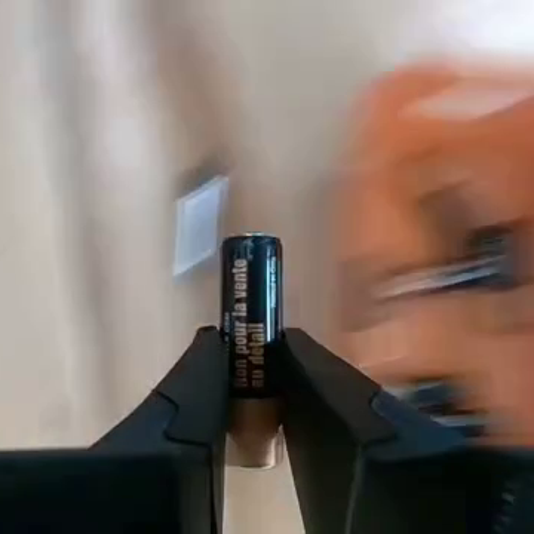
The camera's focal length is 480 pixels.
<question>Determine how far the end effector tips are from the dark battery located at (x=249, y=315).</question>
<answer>The gap from the gripper tips to the dark battery located at (x=249, y=315) is around 0.016 m.</answer>
